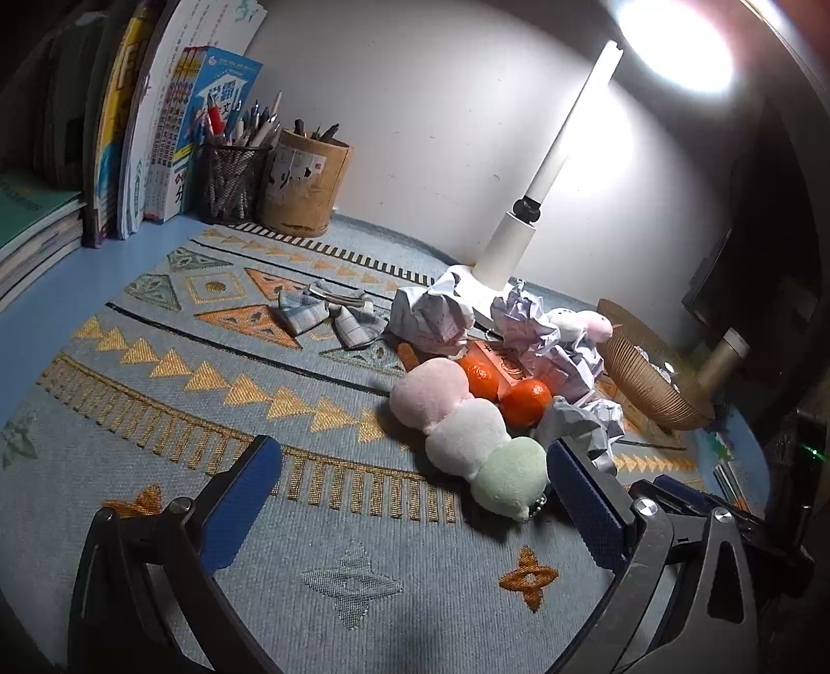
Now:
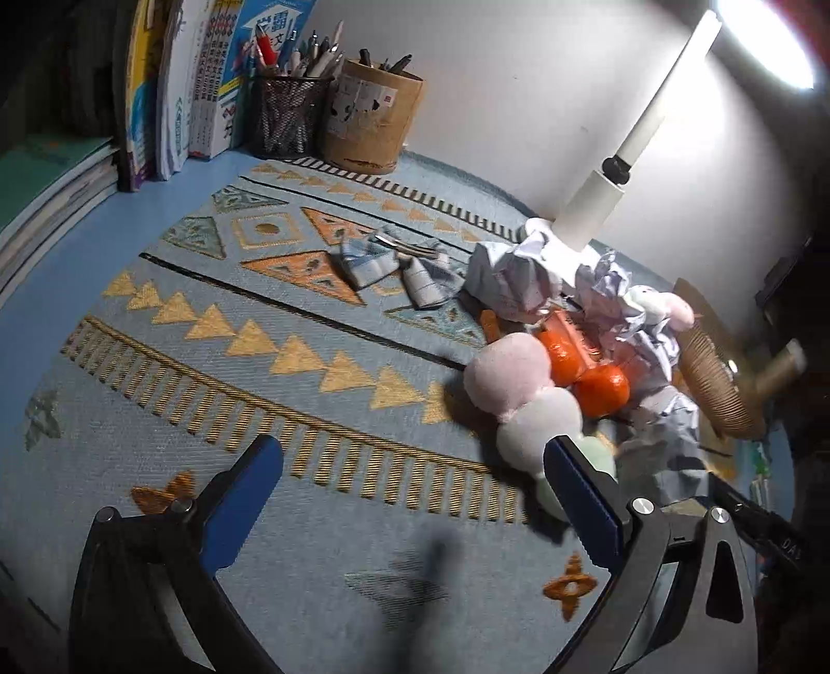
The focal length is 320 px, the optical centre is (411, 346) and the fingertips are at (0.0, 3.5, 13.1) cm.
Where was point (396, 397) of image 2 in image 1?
[332, 421]
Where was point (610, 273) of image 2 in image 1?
[521, 300]
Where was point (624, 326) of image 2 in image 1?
[540, 344]
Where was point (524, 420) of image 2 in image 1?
[448, 430]
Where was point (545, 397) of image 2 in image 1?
[465, 408]
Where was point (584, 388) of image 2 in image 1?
[508, 403]
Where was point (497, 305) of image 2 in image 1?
[417, 339]
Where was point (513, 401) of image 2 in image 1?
[434, 414]
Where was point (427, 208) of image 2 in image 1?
[355, 265]
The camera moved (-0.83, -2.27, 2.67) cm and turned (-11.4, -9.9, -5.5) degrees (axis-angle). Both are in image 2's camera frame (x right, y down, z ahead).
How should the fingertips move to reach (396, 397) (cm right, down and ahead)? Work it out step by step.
In image 1: (332, 421)
Lens distortion: small
With the camera's turn undone = (332, 421) rotated by (11.4, 9.9, 5.5) degrees = (387, 350)
Shift in y = 350 − 397 = -47 px
Pixels from centre = 350 − 346 = 4 px
Depth = (focal length × move down − pixels from centre × move ahead) ÷ shift = (320 × (-2.27) − 4 × 2.67) ÷ (-47) = (-726.4 − 10.68) ÷ (-47) = -737.08 ÷ (-47) = 15.7 cm
Right of the camera = (x − centre x) × depth ÷ focal length = (396 − 411) × 15.7 ÷ 320 = -0.7 cm
Down from the camera = (y − centre y) × depth ÷ focal length = (397 − 346) × 15.7 ÷ 320 = 2.5 cm
Offset = (right, down, depth) − fingertips = (-0.7, 2.5, 15.7) − (0.0, 3.5, 13.1) = (-0.7, -1.0, 2.6) cm
Would the fingertips close on that exact spot? no
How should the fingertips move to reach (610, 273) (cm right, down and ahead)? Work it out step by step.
In image 1: (521, 300)
Lens distortion: too large to triangulate
Estimated depth ≈ 20.7 cm
Right of the camera ≈ 15.4 cm
Down from the camera ≈ -5.6 cm
Offset = (right, down, depth) − fingertips = (15.4, -5.6, 20.7) − (0.0, 3.5, 13.1) = (15.4, -9.1, 7.6) cm
Would the fingertips close on that exact spot? no
